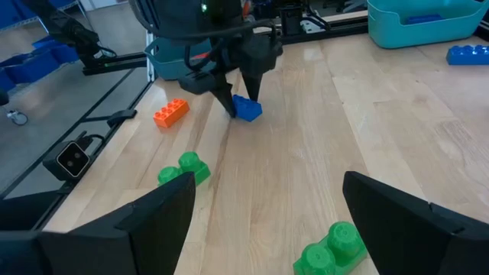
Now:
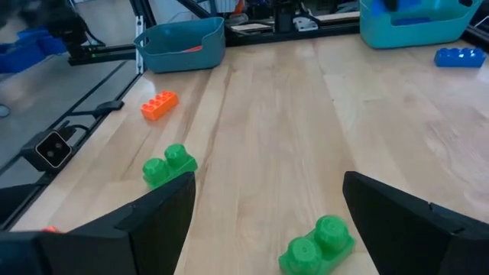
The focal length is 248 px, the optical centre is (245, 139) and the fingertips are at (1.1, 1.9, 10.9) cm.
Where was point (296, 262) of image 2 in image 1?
[310, 268]
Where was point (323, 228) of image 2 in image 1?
[336, 235]
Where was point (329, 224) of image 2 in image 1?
[342, 231]
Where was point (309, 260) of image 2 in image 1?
[322, 266]
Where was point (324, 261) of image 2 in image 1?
[338, 267]
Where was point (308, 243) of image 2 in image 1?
[321, 250]
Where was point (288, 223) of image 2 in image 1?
[301, 229]
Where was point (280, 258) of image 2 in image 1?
[294, 264]
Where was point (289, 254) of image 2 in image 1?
[303, 261]
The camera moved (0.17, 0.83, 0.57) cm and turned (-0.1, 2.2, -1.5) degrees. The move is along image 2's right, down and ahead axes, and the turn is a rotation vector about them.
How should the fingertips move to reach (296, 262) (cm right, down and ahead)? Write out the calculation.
In image 1: (310, 268)
Lens distortion: small
Corrected for the turn = (310, 268) rotated by (0.1, -2.2, 1.5) degrees = (297, 268)
Shift in y = 268 - 262 = 6 px, too small to triangulate
Depth: about 18.6 cm
Right of the camera = (x - centre x) * depth / focal length = (296 - 245) * 18.6 / 248 = 3.8 cm
Down from the camera = (y - centre y) * depth / focal length = (262 - 139) * 18.6 / 248 = 9.2 cm
From the fingertips = (right, down, depth) - fingertips = (3.8, 9.2, 18.6) - (1.1, 1.9, 10.9) = (2.7, 7.3, 7.7) cm
Is that point where the fingertips would close? no
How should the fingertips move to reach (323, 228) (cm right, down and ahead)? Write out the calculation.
In image 1: (336, 235)
Lens distortion: small
Corrected for the turn = (336, 235) rotated by (0.1, -2.2, 1.5) degrees = (323, 235)
Shift in y = 235 - 228 = 7 px, too small to triangulate
Depth: about 20.0 cm
Right of the camera = (x - centre x) * depth / focal length = (323 - 245) * 20.0 / 248 = 6.3 cm
Down from the camera = (y - centre y) * depth / focal length = (228 - 139) * 20.0 / 248 = 7.2 cm
From the fingertips = (right, down, depth) - fingertips = (6.3, 7.2, 20.0) - (1.1, 1.9, 10.9) = (5.2, 5.3, 9.1) cm
Is that point where the fingertips would close? no
